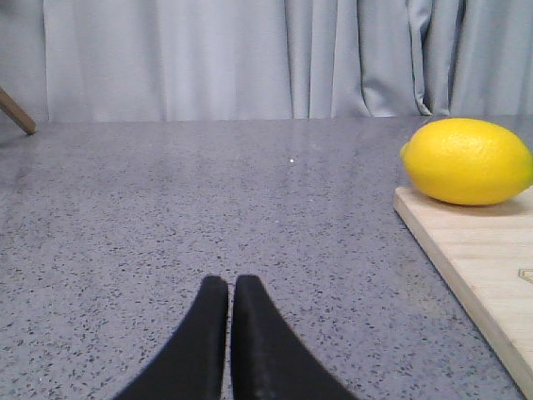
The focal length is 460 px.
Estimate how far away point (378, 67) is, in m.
0.678
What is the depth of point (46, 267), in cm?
32.3
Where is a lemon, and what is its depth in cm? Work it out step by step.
Location: (468, 161)
Endpoints: (466, 118), (466, 205)
Span in pixels = 205 − 118 = 87 px
Physical span ≈ 6.4 cm
Depth = focal length × physical span / span in pixels = 460 × 6.4 / 87 = 33.8 cm
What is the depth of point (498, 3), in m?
0.647
